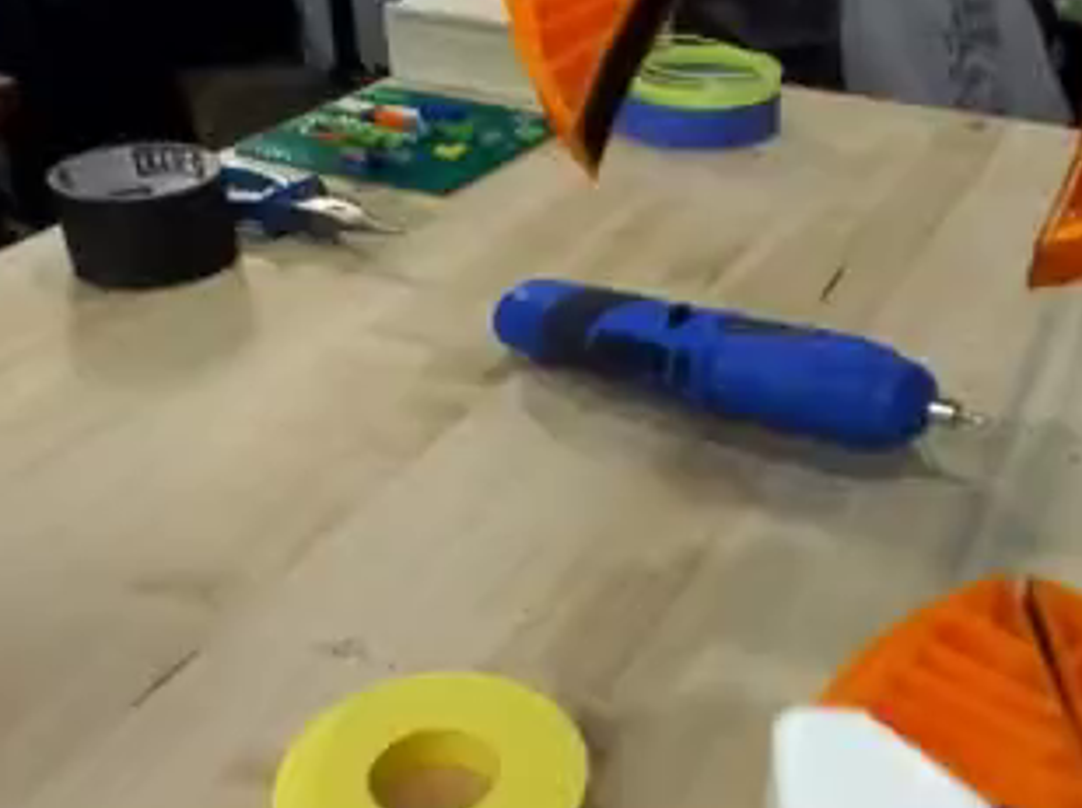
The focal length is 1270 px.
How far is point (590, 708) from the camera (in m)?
0.42
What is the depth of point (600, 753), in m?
0.40
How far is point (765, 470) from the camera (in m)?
0.54
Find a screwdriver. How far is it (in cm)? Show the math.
Pixel: (716, 365)
Edge pixels: (492, 316), (961, 415)
Span in the image = √((961 - 492)² + (415 - 316)²) = 479 px
Real span ≈ 21.9 cm
Depth = focal length · real span / span in the image = 1270 · 21.9 / 479 = 58.1 cm
